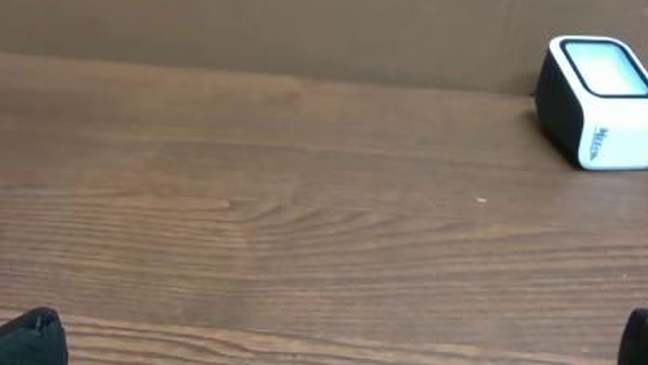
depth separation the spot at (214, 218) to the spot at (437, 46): 211mm.
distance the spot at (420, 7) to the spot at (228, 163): 292mm.
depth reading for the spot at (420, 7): 579mm.
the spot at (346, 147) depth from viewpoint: 489mm.
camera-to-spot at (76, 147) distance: 461mm.
